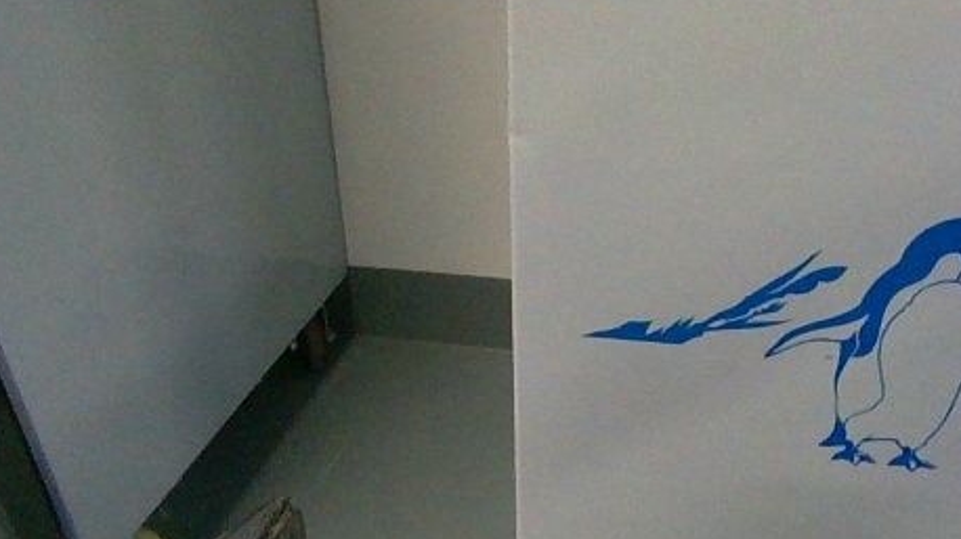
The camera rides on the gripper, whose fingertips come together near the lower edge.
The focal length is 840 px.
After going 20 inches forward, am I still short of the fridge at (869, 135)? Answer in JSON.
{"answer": false}
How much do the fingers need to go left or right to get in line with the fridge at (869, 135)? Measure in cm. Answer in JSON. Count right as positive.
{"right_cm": 11}
